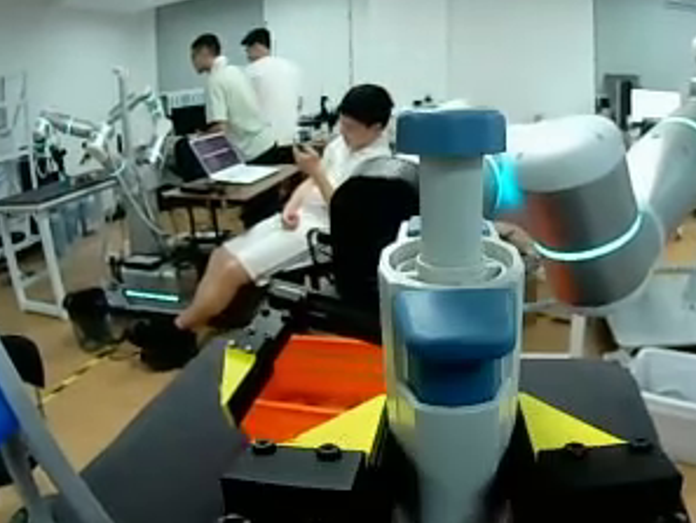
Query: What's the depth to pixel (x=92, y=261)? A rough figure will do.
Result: approx. 396 centimeters
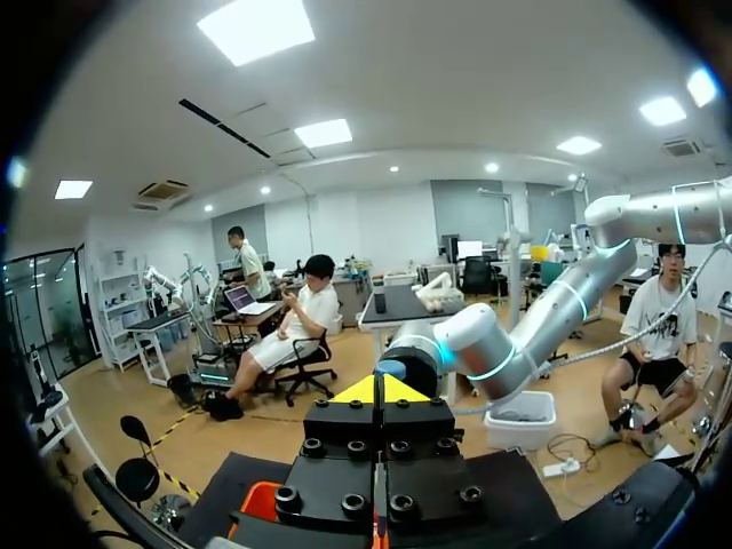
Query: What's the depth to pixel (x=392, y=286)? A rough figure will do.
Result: approx. 246 centimeters
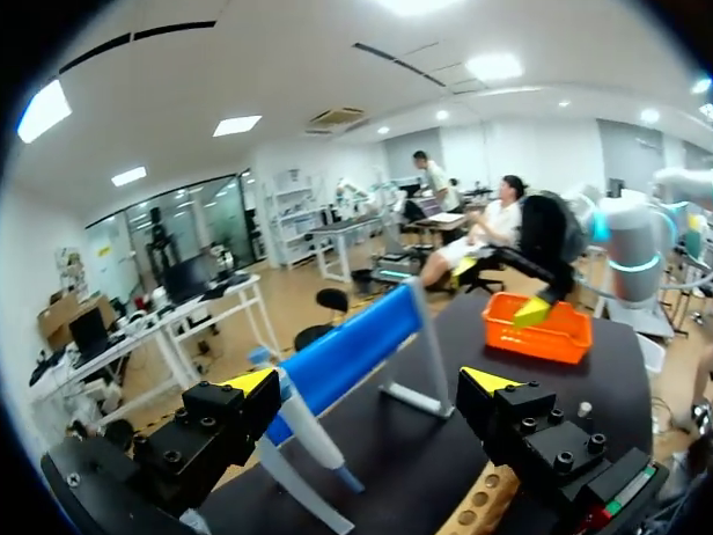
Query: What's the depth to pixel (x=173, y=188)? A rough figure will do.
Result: approx. 414 centimeters
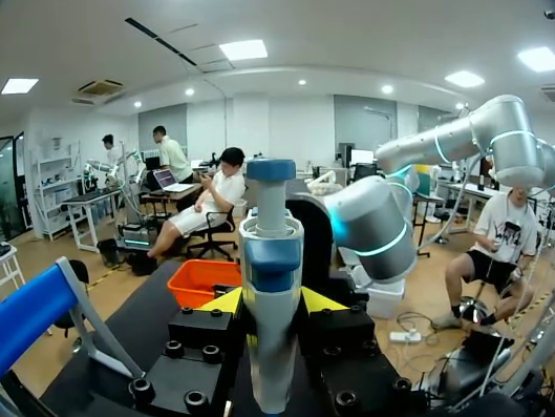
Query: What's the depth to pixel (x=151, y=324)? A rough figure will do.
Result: approx. 45 centimeters
